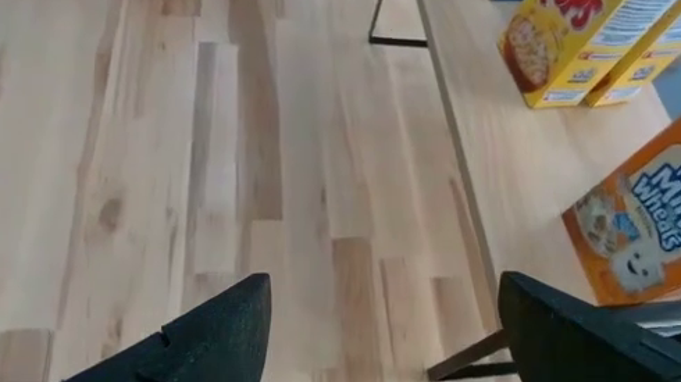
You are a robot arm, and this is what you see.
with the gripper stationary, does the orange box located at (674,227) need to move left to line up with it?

yes

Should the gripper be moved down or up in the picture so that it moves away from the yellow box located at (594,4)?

down

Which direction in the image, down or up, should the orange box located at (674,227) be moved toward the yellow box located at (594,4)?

up

